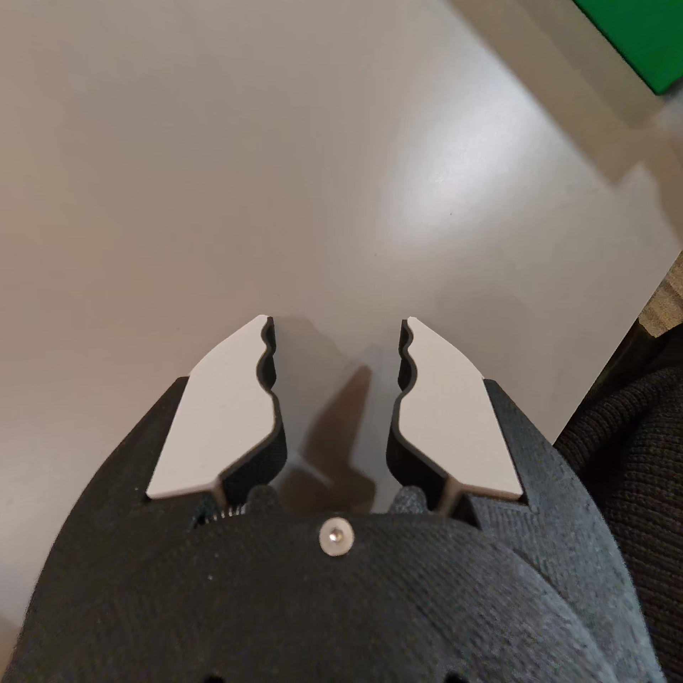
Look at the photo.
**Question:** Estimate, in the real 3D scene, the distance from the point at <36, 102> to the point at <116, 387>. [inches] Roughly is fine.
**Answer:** 6 inches

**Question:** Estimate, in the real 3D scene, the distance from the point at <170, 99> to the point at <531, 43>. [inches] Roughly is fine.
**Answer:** 12 inches

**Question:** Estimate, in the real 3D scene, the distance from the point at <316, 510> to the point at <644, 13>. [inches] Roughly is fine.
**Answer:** 18 inches

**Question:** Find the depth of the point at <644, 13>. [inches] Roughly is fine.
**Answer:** 10 inches

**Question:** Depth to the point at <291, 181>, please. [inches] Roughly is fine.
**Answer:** 7 inches

